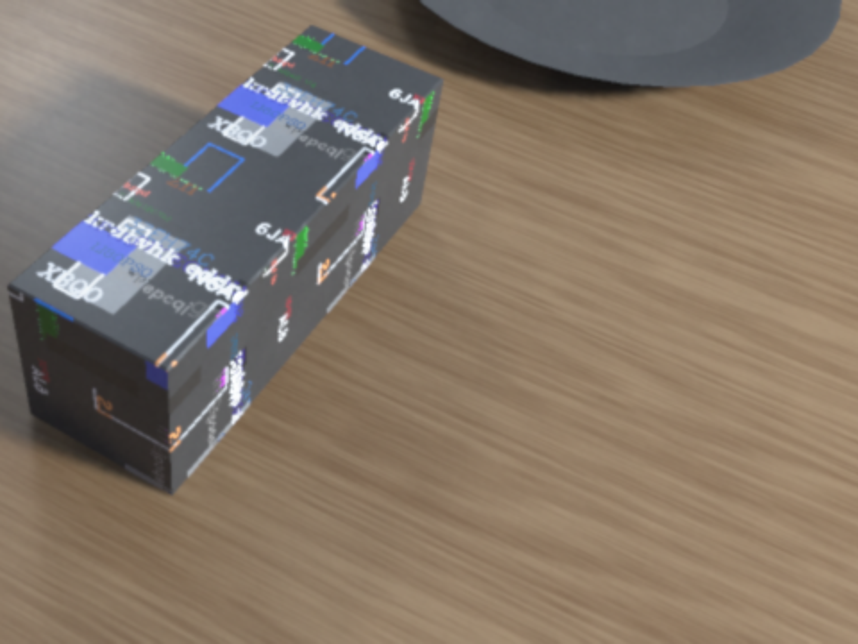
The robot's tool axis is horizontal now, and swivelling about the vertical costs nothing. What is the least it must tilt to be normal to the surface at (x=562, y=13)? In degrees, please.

approximately 90 degrees

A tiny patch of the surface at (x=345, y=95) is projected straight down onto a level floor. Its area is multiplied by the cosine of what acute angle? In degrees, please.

approximately 0 degrees

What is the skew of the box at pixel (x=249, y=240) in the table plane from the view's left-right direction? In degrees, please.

approximately 63 degrees

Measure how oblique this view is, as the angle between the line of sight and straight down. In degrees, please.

approximately 43 degrees

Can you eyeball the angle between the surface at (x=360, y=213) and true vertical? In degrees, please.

approximately 0 degrees

